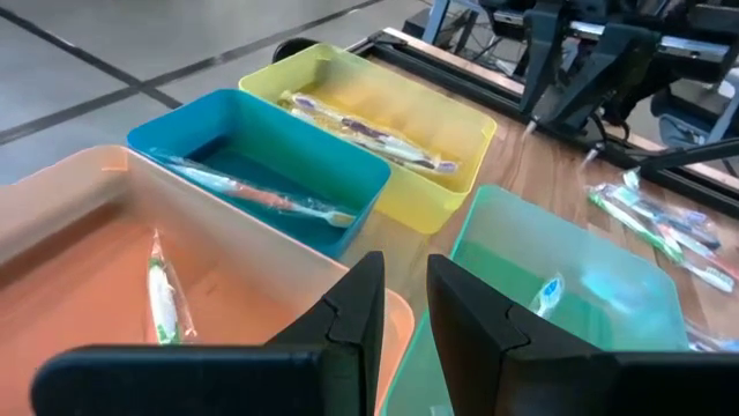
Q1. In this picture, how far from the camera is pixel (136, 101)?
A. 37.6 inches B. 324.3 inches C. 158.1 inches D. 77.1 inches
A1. D. 77.1 inches

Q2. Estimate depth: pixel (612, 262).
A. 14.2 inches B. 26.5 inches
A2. A. 14.2 inches

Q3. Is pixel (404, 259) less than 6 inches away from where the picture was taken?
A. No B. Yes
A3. A. No

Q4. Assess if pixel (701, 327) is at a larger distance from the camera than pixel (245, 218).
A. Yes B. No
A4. A. Yes

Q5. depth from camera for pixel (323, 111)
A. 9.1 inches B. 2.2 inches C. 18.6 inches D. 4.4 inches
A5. C. 18.6 inches

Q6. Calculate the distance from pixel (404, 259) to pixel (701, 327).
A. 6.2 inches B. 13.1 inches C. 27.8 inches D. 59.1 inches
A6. B. 13.1 inches

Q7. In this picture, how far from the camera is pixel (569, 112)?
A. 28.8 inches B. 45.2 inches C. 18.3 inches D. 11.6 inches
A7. D. 11.6 inches

